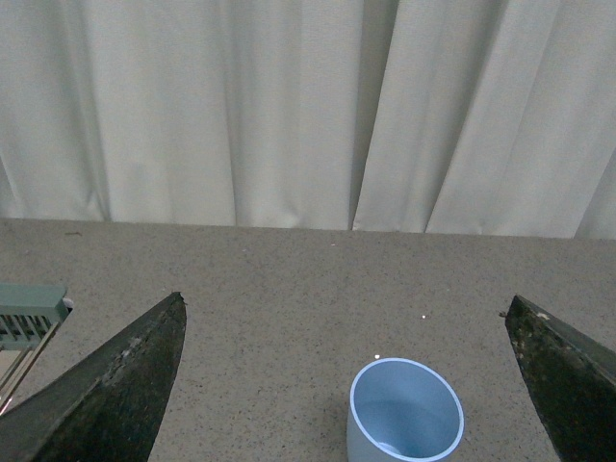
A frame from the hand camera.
estimated depth of the surface at x=286, y=114	543 mm
estimated depth of the surface at x=434, y=84	523 mm
estimated depth of the surface at x=214, y=318	464 mm
